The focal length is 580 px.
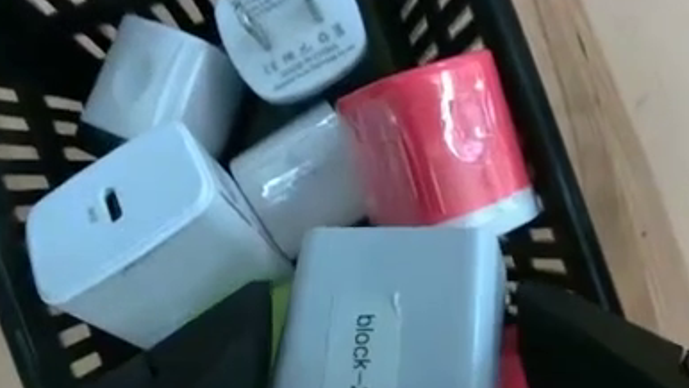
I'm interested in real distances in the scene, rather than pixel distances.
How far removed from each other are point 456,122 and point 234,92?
61 millimetres

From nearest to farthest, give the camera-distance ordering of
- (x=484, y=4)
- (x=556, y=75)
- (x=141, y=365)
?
(x=141, y=365) < (x=484, y=4) < (x=556, y=75)

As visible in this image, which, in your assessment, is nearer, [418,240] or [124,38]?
[418,240]

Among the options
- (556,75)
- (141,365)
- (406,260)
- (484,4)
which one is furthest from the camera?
(556,75)

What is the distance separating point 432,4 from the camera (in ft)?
0.452

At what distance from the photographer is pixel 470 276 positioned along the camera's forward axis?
0.089 meters

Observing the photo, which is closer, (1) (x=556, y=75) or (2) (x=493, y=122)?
(2) (x=493, y=122)

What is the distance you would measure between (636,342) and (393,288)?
3.6 cm

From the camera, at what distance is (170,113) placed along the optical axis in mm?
130

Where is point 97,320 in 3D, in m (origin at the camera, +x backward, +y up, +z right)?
(-0.115, -0.025, -0.049)

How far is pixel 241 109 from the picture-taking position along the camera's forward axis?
0.149 metres

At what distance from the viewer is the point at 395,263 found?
95mm

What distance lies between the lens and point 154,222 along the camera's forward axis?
111mm

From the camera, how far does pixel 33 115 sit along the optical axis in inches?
5.15

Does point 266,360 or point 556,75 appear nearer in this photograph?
point 266,360

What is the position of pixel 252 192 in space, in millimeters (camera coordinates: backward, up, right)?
(-129, 0, -20)

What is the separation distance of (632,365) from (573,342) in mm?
13

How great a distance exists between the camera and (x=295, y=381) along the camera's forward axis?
90mm

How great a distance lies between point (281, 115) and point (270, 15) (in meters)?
0.027

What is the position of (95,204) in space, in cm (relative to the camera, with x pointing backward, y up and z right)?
(-11.3, -0.2, -4.8)

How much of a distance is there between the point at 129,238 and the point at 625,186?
0.134 meters

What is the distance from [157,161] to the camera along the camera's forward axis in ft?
0.370

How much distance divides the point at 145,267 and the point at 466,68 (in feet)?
0.234
